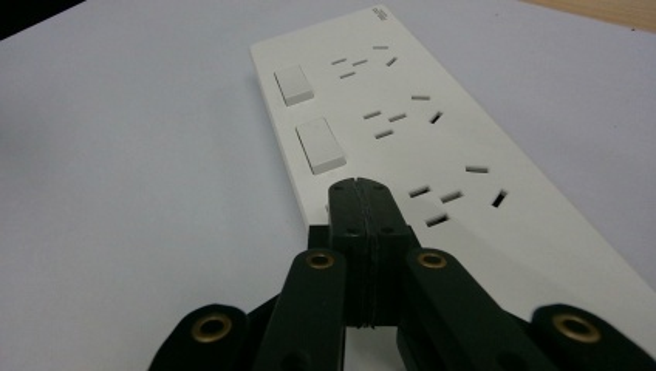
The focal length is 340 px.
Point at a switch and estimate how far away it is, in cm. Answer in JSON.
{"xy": [294, 87], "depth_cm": 16.2}
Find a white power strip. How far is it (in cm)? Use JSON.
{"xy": [376, 118], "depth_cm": 14.5}
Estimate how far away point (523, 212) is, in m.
0.11
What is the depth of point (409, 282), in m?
0.07
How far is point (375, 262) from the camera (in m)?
0.08
